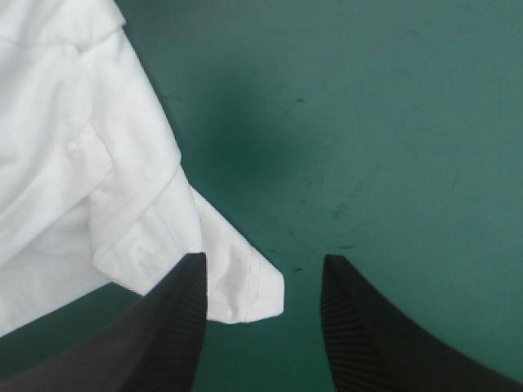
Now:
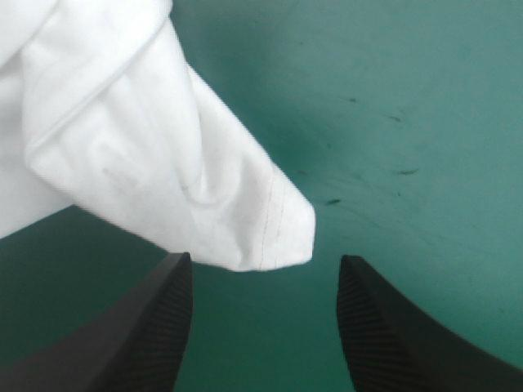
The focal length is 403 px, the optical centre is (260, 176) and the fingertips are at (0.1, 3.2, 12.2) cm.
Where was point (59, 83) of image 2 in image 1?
[113, 214]
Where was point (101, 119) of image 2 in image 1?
[138, 232]
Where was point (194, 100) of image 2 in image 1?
[196, 211]
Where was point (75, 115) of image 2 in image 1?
[123, 232]
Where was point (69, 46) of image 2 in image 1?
[119, 192]
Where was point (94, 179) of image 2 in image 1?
[133, 269]
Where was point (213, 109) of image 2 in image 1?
[209, 214]
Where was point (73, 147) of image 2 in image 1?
[120, 251]
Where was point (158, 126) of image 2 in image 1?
[173, 232]
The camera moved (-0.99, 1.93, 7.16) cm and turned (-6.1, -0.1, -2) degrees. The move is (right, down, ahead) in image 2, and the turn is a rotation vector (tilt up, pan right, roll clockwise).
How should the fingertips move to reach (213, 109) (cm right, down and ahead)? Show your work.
Same point in image 1: (209, 214)
Lens distortion: small
Corrected for the turn = (209, 214) rotated by (6.1, 0.1, 2) degrees = (209, 169)
Shift in y = 169 - 109 = 60 px
Pixels from centre = 169 - 176 = -7 px
Depth = (focal length * move down - pixels from centre * move ahead) / shift = (403 * 1.93 - (-7) * 7.16) / 60 = (777.79 - (-50.12)) / 60 = 827.91 / 60 = 13.8 cm
Right of the camera = (x - centre x) * depth / focal length = (213 - 260) * 13.8 / 403 = -1.6 cm
Down from the camera = (y - centre y) * depth / focal length = (109 - 176) * 13.8 / 403 = -2.3 cm
From the fingertips = (right, down, depth) - fingertips = (-1.6, -2.3, 13.8) - (0.1, 3.2, 12.2) = (-1.7, -5.5, 1.6) cm
Between the fingers? no
